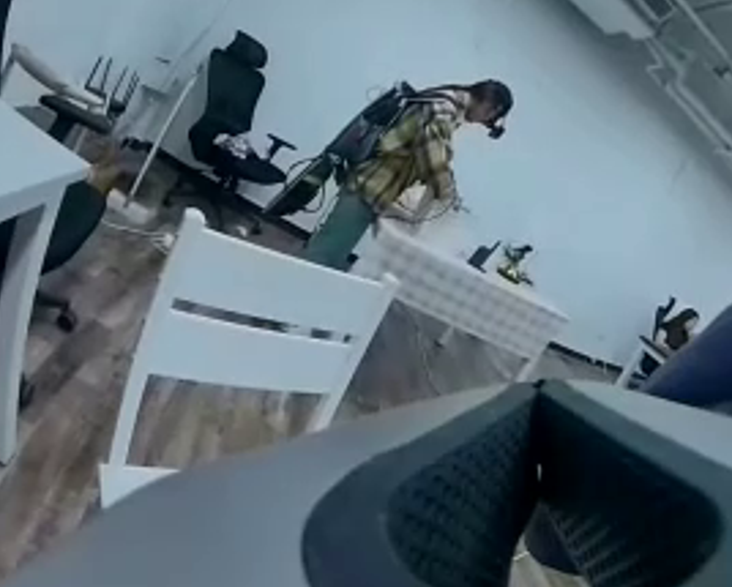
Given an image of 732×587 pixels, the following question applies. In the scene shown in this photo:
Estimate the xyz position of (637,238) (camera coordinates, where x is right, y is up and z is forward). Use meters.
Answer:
(2.603, 0.449, 3.415)

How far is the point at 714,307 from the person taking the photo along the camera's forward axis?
3829 millimetres

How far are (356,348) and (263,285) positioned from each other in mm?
214

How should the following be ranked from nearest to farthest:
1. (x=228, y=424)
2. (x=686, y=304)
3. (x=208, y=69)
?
(x=228, y=424), (x=208, y=69), (x=686, y=304)

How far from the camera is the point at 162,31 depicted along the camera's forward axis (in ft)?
7.704

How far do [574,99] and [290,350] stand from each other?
331.9cm

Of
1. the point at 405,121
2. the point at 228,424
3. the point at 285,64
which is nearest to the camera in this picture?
the point at 228,424

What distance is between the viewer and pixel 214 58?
2.432 m

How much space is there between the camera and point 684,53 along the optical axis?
2246mm

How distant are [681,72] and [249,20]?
134.18 inches

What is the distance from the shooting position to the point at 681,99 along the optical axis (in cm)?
253.7

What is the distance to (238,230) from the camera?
2.751 meters

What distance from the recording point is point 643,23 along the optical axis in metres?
2.068

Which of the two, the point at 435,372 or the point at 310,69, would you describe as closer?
the point at 435,372

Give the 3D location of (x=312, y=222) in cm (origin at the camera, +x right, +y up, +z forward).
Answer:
(-41.1, 52.2, 323.8)

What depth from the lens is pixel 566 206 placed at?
10.708 feet

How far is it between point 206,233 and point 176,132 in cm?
273.9

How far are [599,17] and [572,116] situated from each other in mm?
883

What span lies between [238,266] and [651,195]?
13.160ft

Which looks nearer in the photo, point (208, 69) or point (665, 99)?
point (208, 69)

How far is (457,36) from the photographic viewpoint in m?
2.708

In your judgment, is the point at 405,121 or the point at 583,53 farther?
the point at 583,53

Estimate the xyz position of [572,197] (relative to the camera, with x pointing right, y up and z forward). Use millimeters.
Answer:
(1768, 808, 3235)
